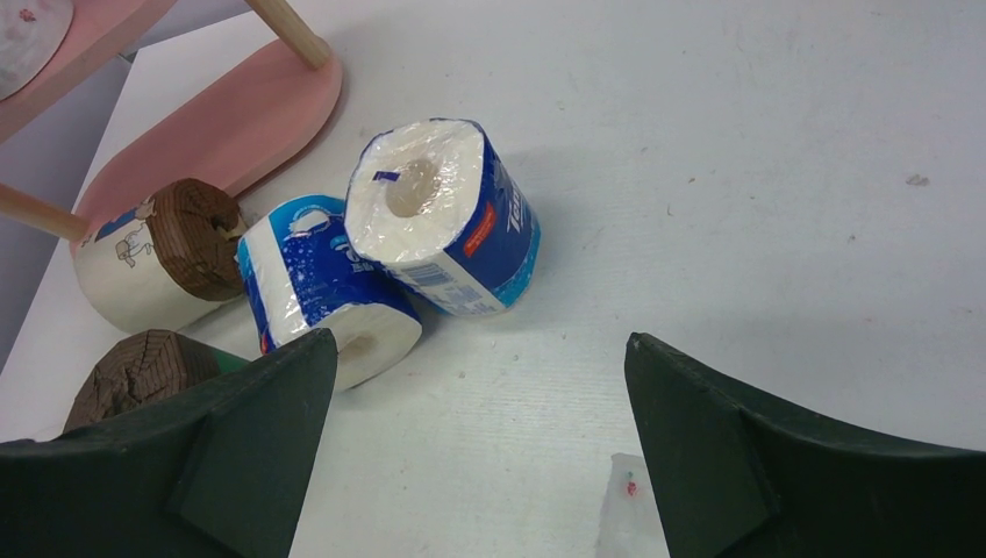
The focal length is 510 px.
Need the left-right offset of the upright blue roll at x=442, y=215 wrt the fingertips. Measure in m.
Close to 0.024 metres left.
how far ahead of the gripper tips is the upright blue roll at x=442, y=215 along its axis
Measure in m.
I'd say 0.138 metres.
